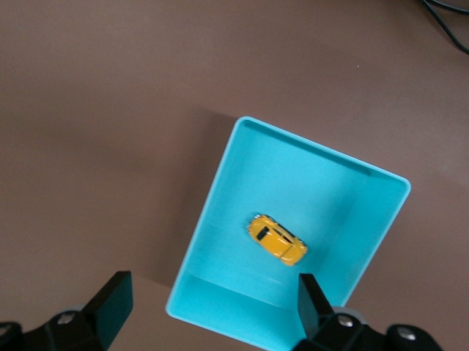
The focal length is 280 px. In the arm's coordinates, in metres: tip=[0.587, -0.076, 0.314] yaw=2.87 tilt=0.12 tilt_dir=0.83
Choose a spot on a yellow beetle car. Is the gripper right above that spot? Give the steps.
Yellow beetle car: at (274, 238)
Where the gripper would land: (238, 170)
Offset right in the image ≈ 0.058 m
Offset up in the image ≈ -0.105 m
Image right, in the arm's axes = (cos(yaw), sin(yaw)) = (cos(2.87), sin(2.87)) = (-0.963, 0.268)
Image up, in the arm's axes = (-sin(yaw), cos(yaw)) = (-0.268, -0.963)
Move = offset right × image right + offset up × image up = 0.058 × (-0.963, 0.268) + (-0.105) × (-0.268, -0.963) = (-0.028, 0.117) m
Goal = tip + move = (0.587, -0.076) + (-0.028, 0.117) = (0.559, 0.041) m
Distance to move = √((-0.028)² + 0.117²) = 0.120 m
Lined up (within 0.02 m)? 0.120 ≥ 0.02, so no
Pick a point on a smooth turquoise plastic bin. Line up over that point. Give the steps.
Smooth turquoise plastic bin: at (339, 202)
Where the gripper would land: (238, 170)
Offset right in the image ≈ 0.167 m
Offset up in the image ≈ -0.054 m
Image right, in the arm's axes = (cos(yaw), sin(yaw)) = (cos(2.87), sin(2.87)) = (-0.963, 0.268)
Image up, in the arm's axes = (-sin(yaw), cos(yaw)) = (-0.268, -0.963)
Move = offset right × image right + offset up × image up = 0.167 × (-0.963, 0.268) + (-0.054) × (-0.268, -0.963) = (-0.146, 0.097) m
Goal = tip + move = (0.587, -0.076) + (-0.146, 0.097) = (0.441, 0.021) m
Distance to move = √((-0.146)² + 0.097²) = 0.175 m
Already lined up (within 0.02 m)? 0.175 ≥ 0.02, so no
